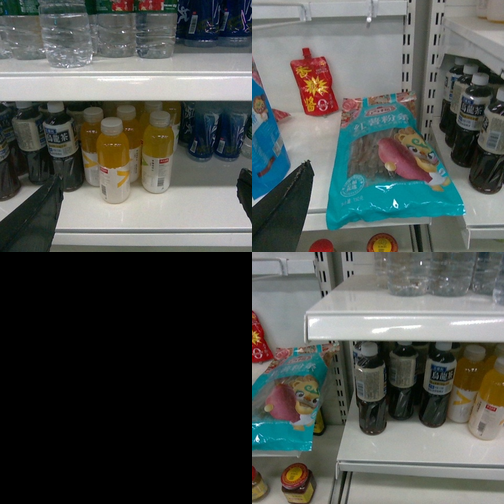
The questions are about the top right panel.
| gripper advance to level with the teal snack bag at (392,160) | 23.0 cm |
